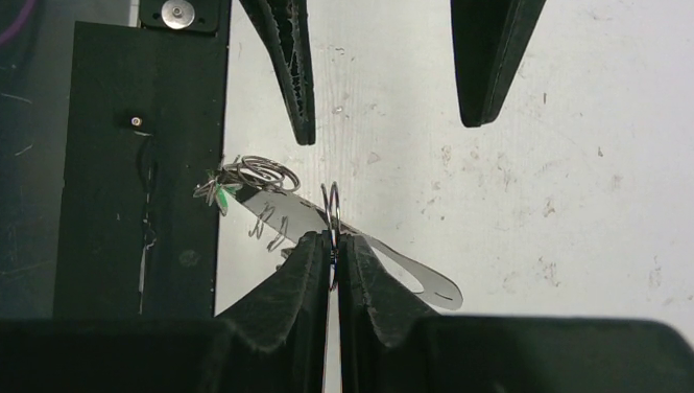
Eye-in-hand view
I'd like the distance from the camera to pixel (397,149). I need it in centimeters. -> 46 cm
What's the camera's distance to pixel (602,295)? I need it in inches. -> 20 in
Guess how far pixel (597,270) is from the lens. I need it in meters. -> 0.51 m
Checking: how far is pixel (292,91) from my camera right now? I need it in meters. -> 0.11 m
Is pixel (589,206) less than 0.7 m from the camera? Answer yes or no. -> yes
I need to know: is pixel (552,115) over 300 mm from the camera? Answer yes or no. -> yes
